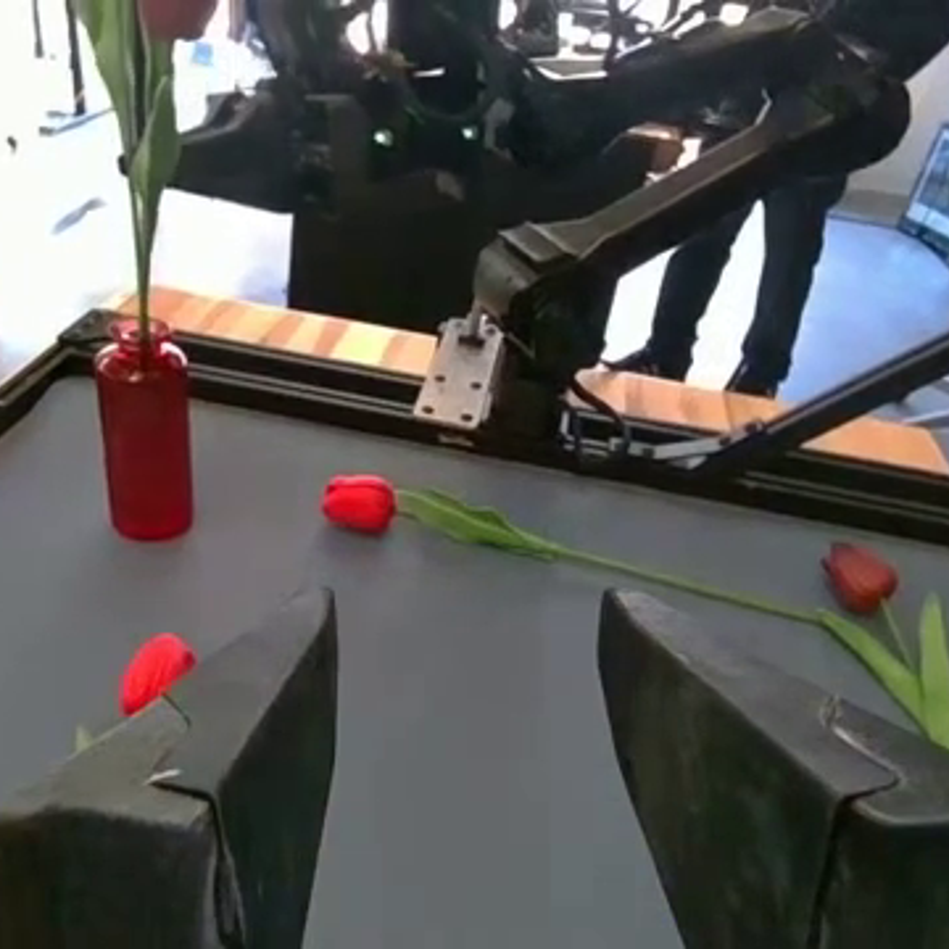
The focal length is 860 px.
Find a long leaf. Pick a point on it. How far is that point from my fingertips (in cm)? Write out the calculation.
Where the fingertips would meet: at (470, 631), depth ~ 11.0 cm
Long leaf: at (894, 676), depth ~ 48.4 cm
Ahead = object depth - fingertip depth = 48.4 - 11.0 = 37.4 cm
Right of the fingertips ~ 27.7 cm
Down from the fingertips ~ 9.2 cm
Total distance = sqrt(ahead**2 + right**2 + down**2) = sqrt(37.4**2 + 27.7**2 + 9.2**2) = 47.4 cm
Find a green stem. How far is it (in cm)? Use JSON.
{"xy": [694, 589], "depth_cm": 54.4}
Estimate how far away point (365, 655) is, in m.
0.470
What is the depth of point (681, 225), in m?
0.575
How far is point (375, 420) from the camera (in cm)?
65.9
